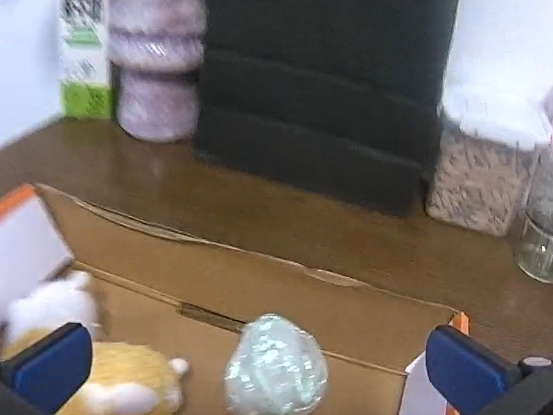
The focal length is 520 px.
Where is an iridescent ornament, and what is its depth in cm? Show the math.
Position in the image: (277, 373)
Edges: (235, 350), (316, 405)
Size in the image = √((316 − 235)² + (405 − 350)²) = 98 px
Real size ≈ 5.7 cm
Depth = focal length × real size ÷ size in the image = 520 × 5.7 ÷ 98 = 30.2 cm
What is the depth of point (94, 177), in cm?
54.1
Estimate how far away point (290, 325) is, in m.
0.296
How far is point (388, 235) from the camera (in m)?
0.499
